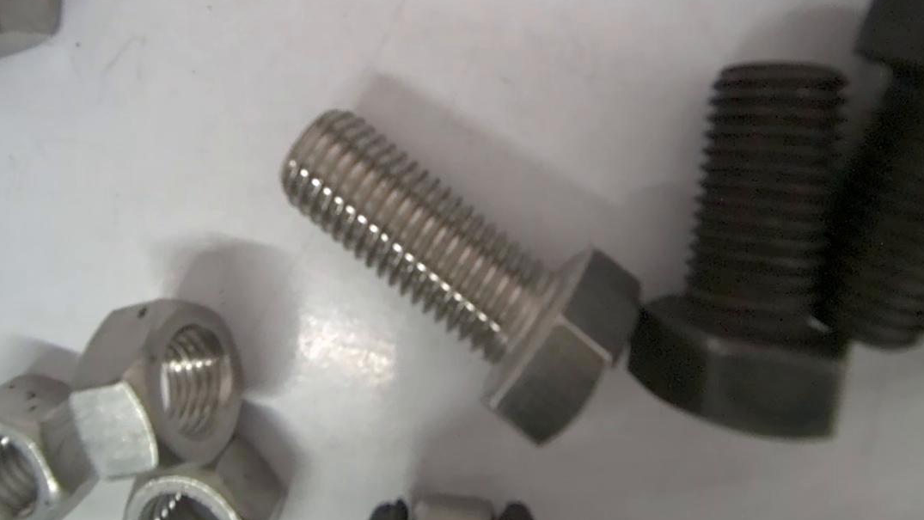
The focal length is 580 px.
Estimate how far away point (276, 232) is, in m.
0.097
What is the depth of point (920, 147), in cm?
6.3
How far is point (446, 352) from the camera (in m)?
0.096
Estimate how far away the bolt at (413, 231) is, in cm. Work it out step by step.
True span ~ 4.9 cm
Edge pixels: (294, 143), (602, 372)
Span in pixels = sqrt((602 - 294)**2 + (372 - 143)**2) = 384 px
Distance = focal length * true span / span in pixels = 580 * 4.9 / 384 = 7.4 cm
